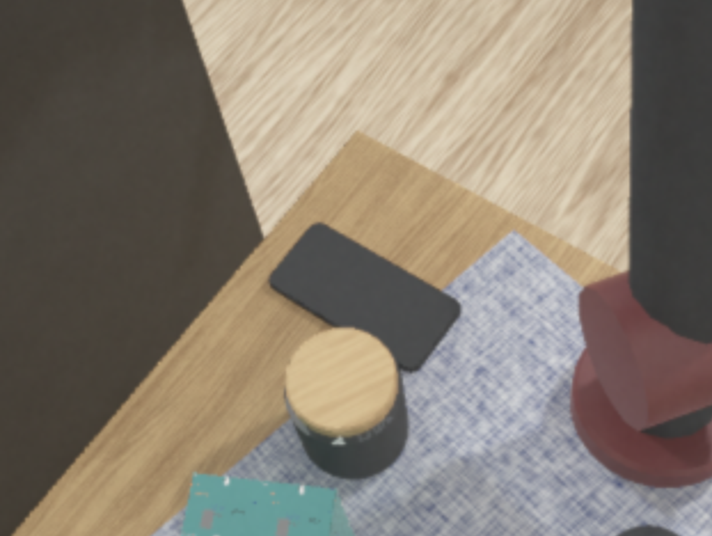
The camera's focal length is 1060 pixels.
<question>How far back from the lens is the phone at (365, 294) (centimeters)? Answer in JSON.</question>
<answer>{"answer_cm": 91.0}</answer>
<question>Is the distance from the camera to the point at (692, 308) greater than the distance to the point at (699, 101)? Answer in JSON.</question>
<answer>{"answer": true}</answer>
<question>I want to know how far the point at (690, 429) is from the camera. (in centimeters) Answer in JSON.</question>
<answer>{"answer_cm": 78.3}</answer>
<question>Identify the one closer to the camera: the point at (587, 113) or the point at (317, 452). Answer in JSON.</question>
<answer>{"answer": "point at (317, 452)"}</answer>
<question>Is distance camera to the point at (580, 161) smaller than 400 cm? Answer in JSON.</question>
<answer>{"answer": true}</answer>
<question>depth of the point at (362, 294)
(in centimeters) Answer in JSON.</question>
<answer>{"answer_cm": 91.0}</answer>
